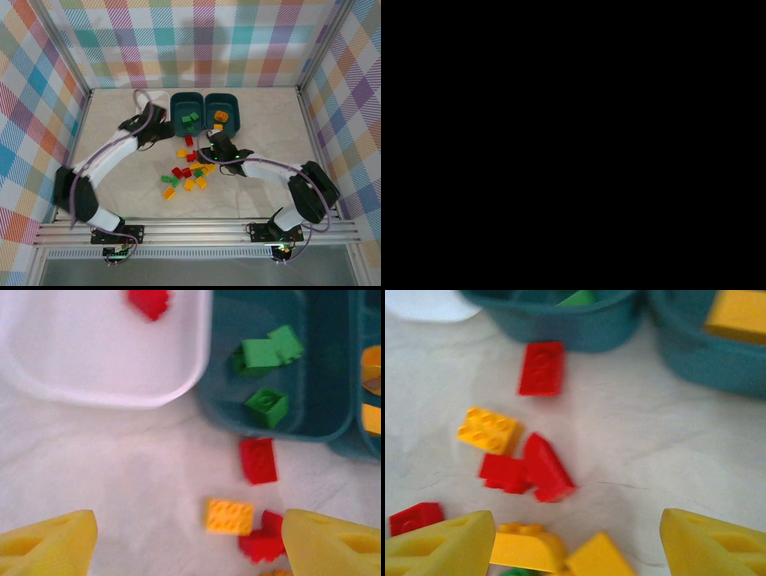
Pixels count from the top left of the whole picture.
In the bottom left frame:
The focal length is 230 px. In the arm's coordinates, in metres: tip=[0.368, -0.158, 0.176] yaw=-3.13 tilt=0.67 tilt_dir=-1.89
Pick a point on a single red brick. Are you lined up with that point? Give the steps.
Single red brick: pixel (149, 302)
Spot straight below the gripper: (150, 493)
Error right in the image ≈ -0.009 m
Error up in the image ≈ 0.195 m
Image right, in the arm's axes = (cos(yaw), sin(yaw)) = (cos(-3.13), sin(-3.13)) = (-1.000, -0.012)
Image up, in the arm's axes = (-sin(yaw), cos(yaw)) = (0.012, -1.000)
Move = error right * image right + error up * image up = -0.009 * (-1.000, -0.012) + 0.195 * (0.012, -1.000) = (0.011, -0.195) m
Target = tip + move = (0.368, -0.158) + (0.011, -0.195) = (0.379, -0.353) m
Distance to move = sqrt(0.011^2 + (-0.195)^2) = 0.195 m
Lined up (within 0.02 m)? 0.195 >= 0.02, so no
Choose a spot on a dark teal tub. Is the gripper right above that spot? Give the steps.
Dark teal tub: pixel (321, 379)
Spot straight below the gripper: (150, 493)
Error right in the image ≈ 0.193 m
Error up in the image ≈ 0.127 m
Image right, in the arm's axes = (cos(yaw), sin(yaw)) = (cos(-3.13), sin(-3.13)) = (-1.000, -0.012)
Image up, in the arm's axes = (-sin(yaw), cos(yaw)) = (0.012, -1.000)
Move = error right * image right + error up * image up = 0.193 * (-1.000, -0.012) + 0.127 * (0.012, -1.000) = (-0.191, -0.129) m
Target = tip + move = (0.368, -0.158) + (-0.191, -0.129) = (0.177, -0.287) m
Distance to move = sqrt((-0.191)^2 + (-0.129)^2) = 0.230 m
Lined up (within 0.02 m)? 0.230 >= 0.02, so no
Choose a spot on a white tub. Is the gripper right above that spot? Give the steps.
White tub: pixel (89, 355)
Spot straight below the gripper: (150, 493)
Error right in the image ≈ -0.067 m
Error up in the image ≈ 0.144 m
Image right, in the arm's axes = (cos(yaw), sin(yaw)) = (cos(-3.13), sin(-3.13)) = (-1.000, -0.012)
Image up, in the arm's axes = (-sin(yaw), cos(yaw)) = (0.012, -1.000)
Move = error right * image right + error up * image up = -0.067 * (-1.000, -0.012) + 0.144 * (0.012, -1.000) = (0.069, -0.143) m
Target = tip + move = (0.368, -0.158) + (0.069, -0.143) = (0.437, -0.301) m
Distance to move = sqrt(0.069^2 + (-0.143)^2) = 0.159 m
Lined up (within 0.02 m)? 0.159 >= 0.02, so no
